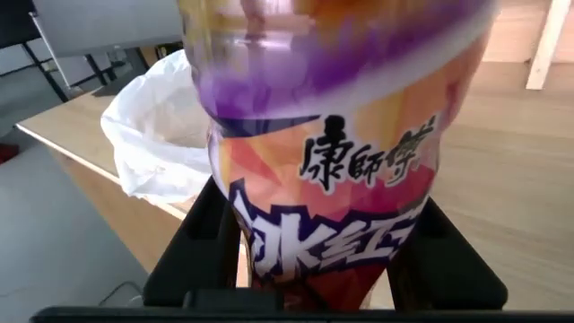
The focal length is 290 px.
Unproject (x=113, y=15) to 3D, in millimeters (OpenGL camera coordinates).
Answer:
(-467, 401, -788)

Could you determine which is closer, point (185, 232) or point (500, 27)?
point (185, 232)

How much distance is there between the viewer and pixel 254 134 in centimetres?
6.2

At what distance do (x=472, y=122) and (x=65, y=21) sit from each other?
1069mm

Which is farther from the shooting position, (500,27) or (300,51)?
(500,27)

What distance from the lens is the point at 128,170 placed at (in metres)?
0.39

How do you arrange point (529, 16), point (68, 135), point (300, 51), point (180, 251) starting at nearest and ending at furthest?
point (300, 51), point (180, 251), point (529, 16), point (68, 135)

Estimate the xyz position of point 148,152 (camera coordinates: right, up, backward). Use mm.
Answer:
(-182, 13, -388)

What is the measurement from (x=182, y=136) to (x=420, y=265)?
499 mm

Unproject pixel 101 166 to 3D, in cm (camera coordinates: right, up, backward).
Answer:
(-32.2, -0.7, -51.1)

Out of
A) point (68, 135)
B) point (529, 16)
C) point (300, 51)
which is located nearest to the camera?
point (300, 51)

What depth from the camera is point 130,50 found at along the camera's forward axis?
834 millimetres

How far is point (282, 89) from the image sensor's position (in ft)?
0.18

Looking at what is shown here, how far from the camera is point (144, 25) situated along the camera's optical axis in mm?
767

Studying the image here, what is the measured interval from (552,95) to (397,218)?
0.47m

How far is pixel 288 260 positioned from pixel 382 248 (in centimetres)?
2.5

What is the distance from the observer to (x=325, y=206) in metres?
0.07

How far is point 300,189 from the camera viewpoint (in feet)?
0.21

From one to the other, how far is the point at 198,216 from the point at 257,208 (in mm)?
25

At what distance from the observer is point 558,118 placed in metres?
0.35

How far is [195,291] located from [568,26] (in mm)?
571

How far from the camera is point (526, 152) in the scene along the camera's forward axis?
0.32m

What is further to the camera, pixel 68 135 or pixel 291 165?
pixel 68 135
